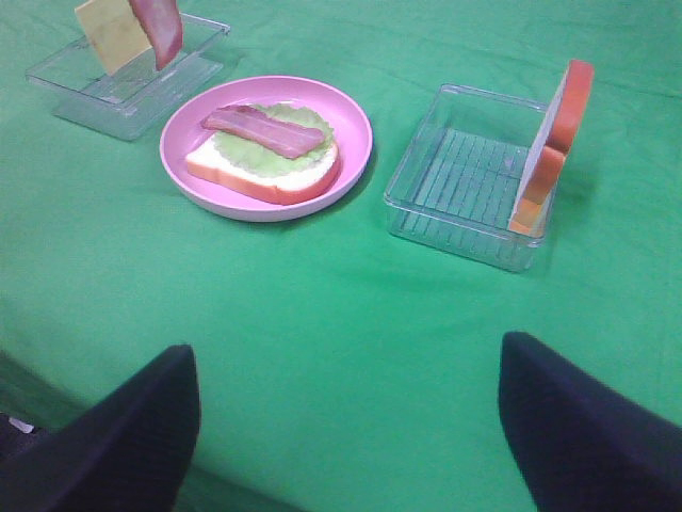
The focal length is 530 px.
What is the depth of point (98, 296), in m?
0.432
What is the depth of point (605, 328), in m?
0.414
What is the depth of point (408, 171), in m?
0.509
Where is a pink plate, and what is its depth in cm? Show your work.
Location: (183, 133)
Edges: (160, 148), (371, 148)
Apparent span = 371 − 160 = 211 px
Physical span ≈ 20.2 cm
Depth = focal length × physical span ÷ apparent span = 530 × 20.2 ÷ 211 = 50.7 cm
